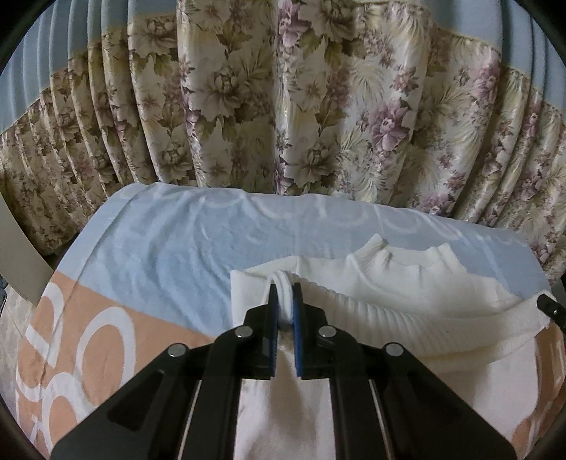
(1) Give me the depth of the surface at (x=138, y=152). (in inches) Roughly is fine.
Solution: 20
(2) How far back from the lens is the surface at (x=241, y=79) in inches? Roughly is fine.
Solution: 17
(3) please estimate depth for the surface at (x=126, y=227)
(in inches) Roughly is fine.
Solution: 11
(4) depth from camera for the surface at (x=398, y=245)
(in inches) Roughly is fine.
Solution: 11
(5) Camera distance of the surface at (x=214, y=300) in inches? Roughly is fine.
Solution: 9
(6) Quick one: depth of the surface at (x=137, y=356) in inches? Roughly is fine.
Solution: 6
